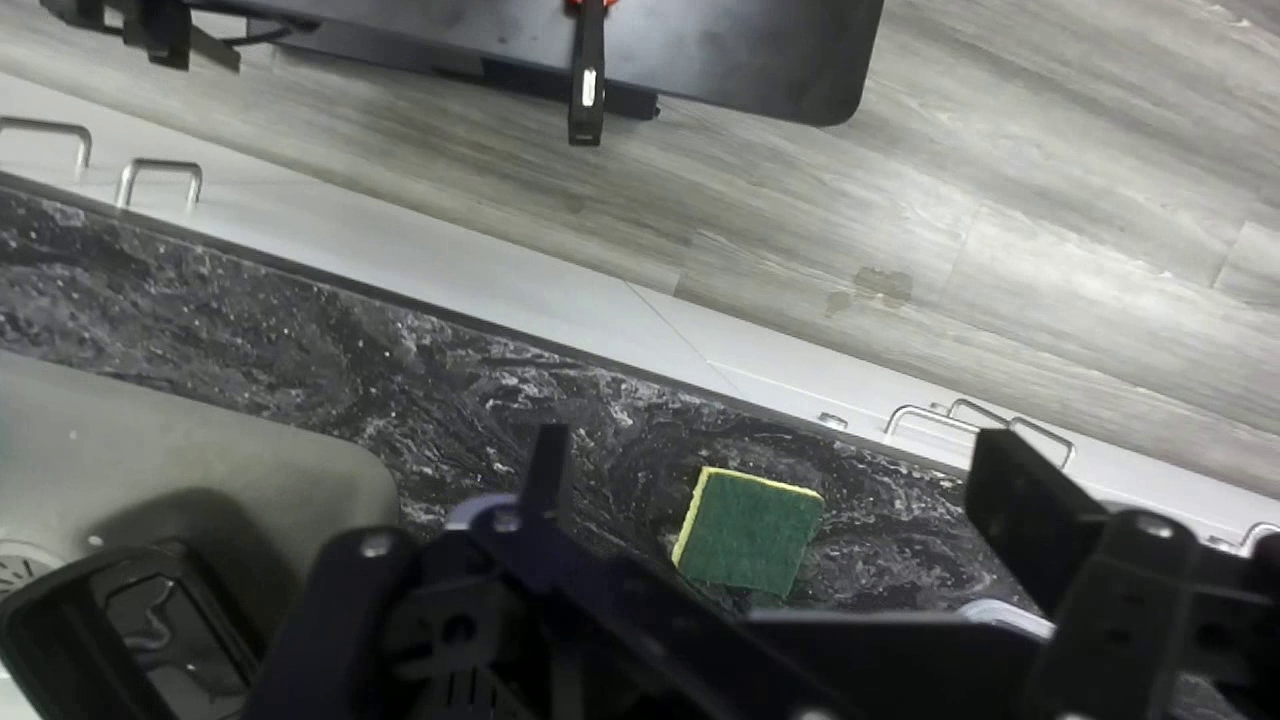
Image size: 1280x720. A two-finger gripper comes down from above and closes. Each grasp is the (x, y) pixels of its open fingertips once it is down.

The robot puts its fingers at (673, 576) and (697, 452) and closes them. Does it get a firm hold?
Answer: No

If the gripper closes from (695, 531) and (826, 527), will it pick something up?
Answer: No

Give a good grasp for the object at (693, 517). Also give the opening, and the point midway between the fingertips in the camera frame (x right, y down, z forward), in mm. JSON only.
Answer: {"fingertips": [[680, 577], [725, 454]], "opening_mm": 89, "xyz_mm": [41, 100, 475]}

